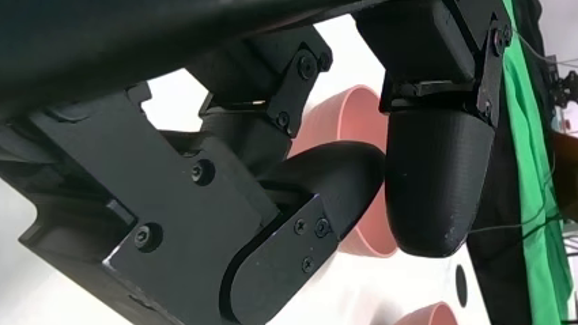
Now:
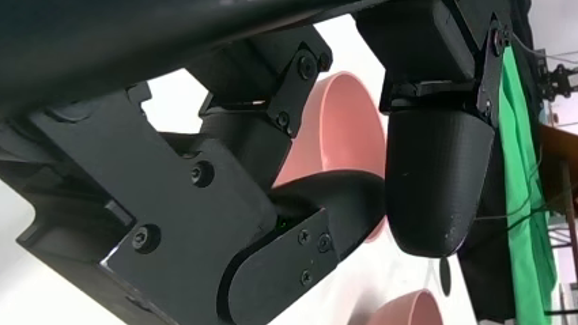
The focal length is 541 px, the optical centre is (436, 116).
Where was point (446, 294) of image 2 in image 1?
[463, 305]
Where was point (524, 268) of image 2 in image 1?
[540, 277]
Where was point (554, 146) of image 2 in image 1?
[567, 153]
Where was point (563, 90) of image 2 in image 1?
[575, 96]
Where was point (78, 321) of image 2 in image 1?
out of view
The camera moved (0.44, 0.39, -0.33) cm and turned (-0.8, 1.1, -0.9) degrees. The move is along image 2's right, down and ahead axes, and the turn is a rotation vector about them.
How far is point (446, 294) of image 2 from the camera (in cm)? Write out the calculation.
Same point in image 1: (463, 305)
Lens distortion: small
Corrected for the turn = (463, 305) rotated by (0.8, -1.1, 0.9) degrees = (450, 297)
Shift in x = 450 - 446 = 4 px, too small to triangulate
Estimated depth ≈ 73.1 cm
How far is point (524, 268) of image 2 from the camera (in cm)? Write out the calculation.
Same point in image 1: (540, 277)
Lens distortion: small
Corrected for the turn = (540, 277) rotated by (0.8, -1.1, 0.9) degrees = (526, 270)
Shift in x = 526 - 524 = 2 px, too small to triangulate
Estimated depth ≈ 104.1 cm
